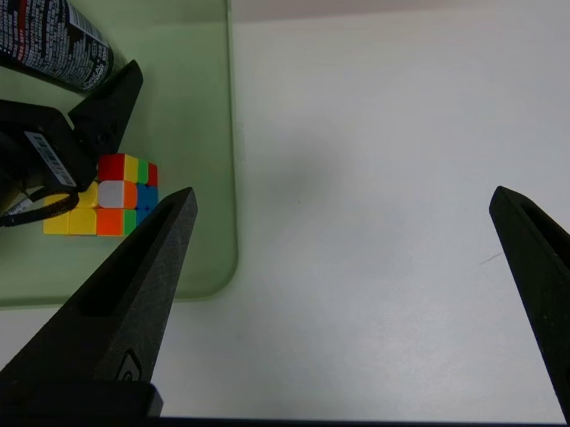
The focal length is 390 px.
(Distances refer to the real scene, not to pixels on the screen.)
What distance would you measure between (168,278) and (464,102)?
0.952 ft

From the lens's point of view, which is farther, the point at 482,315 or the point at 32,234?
the point at 32,234

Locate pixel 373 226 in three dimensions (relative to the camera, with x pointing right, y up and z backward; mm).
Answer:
(71, -11, -304)

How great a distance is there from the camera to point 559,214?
11.52 inches

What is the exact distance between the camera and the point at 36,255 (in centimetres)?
32.4

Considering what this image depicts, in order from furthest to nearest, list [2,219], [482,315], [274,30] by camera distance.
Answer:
[274,30], [482,315], [2,219]

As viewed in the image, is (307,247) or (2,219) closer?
(2,219)

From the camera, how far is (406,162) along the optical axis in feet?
1.001

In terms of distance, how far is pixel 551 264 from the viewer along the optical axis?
7.8 centimetres

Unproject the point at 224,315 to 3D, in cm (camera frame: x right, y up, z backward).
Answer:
(-4.8, -8.2, -31.0)

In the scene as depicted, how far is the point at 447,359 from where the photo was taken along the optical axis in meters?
0.293

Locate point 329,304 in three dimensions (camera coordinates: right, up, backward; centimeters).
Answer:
(3.6, -7.2, -30.4)

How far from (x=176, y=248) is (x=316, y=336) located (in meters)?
0.224

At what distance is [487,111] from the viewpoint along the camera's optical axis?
30.2 centimetres

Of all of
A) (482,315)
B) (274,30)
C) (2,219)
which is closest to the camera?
(2,219)

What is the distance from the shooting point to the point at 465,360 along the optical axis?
0.958 ft

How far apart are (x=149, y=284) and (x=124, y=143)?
0.269 m

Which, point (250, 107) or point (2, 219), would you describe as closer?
point (2, 219)

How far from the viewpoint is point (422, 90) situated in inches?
12.11

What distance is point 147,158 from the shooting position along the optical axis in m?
0.321

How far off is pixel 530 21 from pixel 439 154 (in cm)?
13.6

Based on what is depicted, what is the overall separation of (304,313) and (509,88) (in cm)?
24.7

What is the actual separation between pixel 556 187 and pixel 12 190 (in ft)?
1.228
